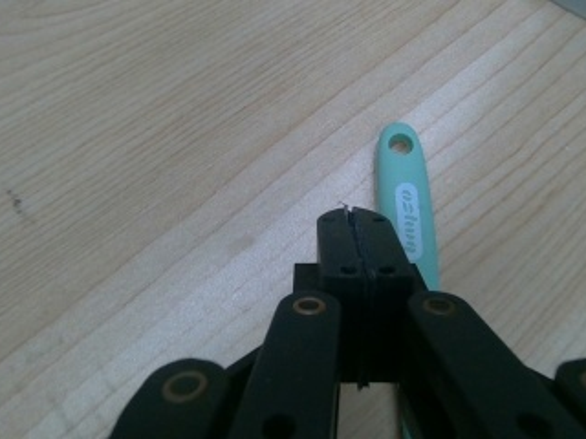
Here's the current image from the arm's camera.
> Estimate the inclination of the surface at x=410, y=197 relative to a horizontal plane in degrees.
4 degrees.
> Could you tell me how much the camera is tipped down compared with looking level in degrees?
77 degrees.
